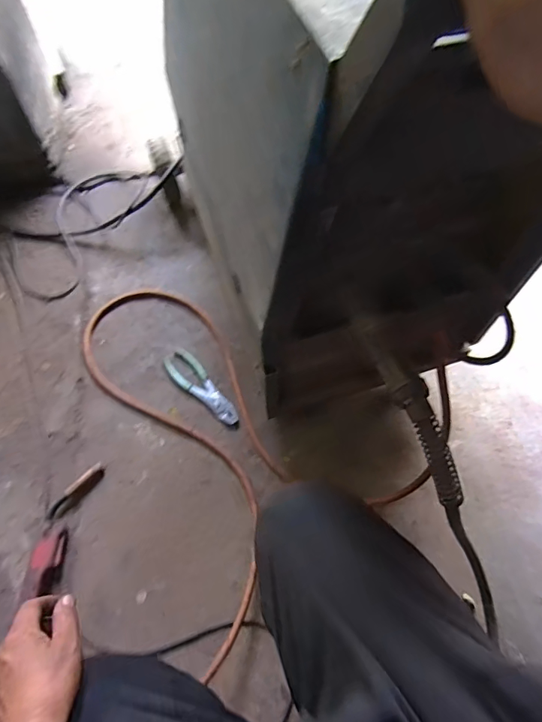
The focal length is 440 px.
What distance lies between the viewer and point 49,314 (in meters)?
0.95

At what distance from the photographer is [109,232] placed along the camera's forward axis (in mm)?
1029

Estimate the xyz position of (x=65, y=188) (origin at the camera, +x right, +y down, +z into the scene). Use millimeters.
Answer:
(-518, -435, 1123)

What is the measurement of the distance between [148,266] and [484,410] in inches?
30.41

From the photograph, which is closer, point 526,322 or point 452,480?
point 452,480

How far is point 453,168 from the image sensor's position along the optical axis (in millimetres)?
483

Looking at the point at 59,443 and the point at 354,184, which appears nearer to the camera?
the point at 354,184

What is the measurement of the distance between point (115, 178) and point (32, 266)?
12.66 inches

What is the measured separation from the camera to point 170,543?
2.495ft

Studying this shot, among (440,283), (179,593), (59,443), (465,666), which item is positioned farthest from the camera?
(59,443)

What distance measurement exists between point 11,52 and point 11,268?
1.391ft

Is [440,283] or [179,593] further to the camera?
[179,593]

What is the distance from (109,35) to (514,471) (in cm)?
164.5

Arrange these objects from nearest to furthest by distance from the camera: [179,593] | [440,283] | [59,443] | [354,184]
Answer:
[354,184] → [440,283] → [179,593] → [59,443]

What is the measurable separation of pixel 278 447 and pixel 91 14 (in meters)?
1.54

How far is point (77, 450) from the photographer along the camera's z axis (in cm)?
82.6

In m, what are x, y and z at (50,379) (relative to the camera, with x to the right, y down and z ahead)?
(-0.436, 0.036, 0.880)

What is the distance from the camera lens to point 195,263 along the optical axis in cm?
102.2

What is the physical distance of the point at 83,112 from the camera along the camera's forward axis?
4.061ft

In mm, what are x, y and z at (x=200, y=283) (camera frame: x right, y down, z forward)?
(-159, -175, 1000)

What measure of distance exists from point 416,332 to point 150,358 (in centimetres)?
57.5

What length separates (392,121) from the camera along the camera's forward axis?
1.468 feet

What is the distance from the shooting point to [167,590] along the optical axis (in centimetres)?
72.5
